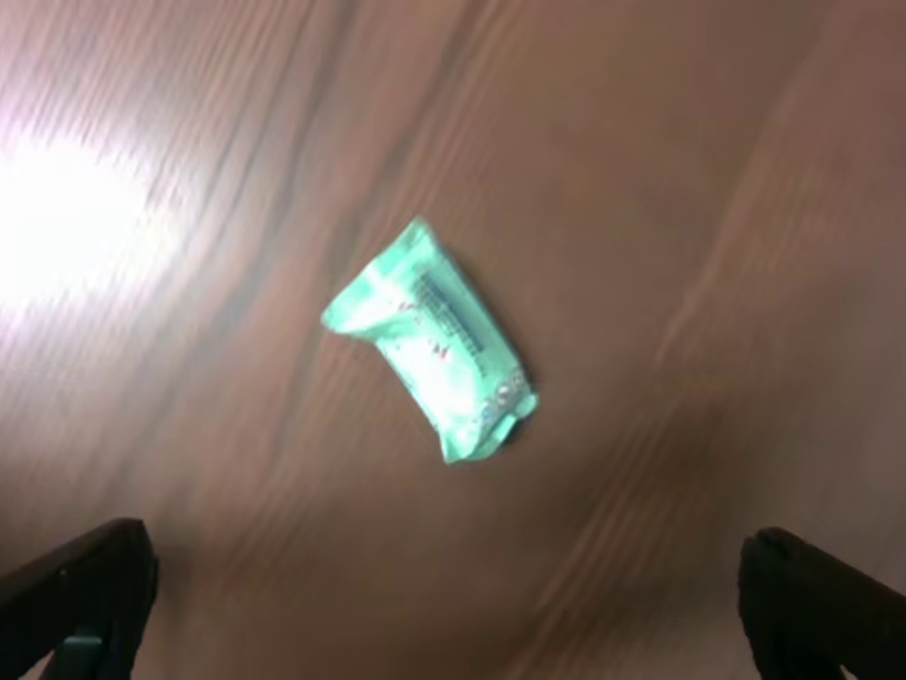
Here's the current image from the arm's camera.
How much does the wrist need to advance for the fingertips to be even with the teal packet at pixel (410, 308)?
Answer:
20.8 centimeters.
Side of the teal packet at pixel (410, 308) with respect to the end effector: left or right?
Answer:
Left.
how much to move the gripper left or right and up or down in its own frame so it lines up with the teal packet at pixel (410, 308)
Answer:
1.7 centimeters to the left, then 4.7 centimeters down.
